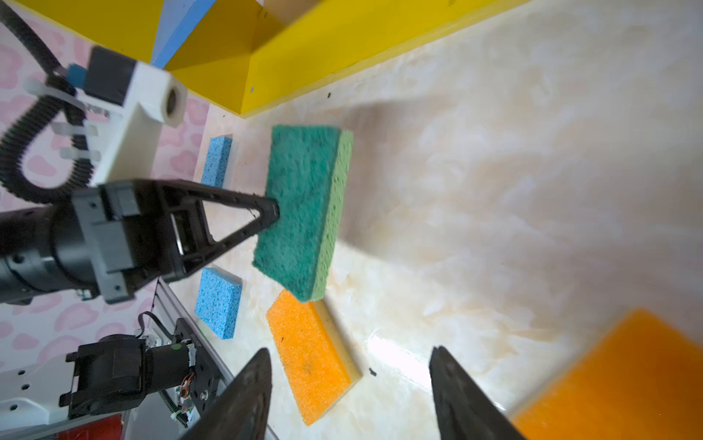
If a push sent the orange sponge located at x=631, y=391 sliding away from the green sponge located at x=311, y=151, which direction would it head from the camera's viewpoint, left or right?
right

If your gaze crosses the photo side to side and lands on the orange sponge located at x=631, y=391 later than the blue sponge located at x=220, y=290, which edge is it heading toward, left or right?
right

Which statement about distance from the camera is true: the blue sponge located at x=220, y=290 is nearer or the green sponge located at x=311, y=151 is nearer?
the green sponge is nearer

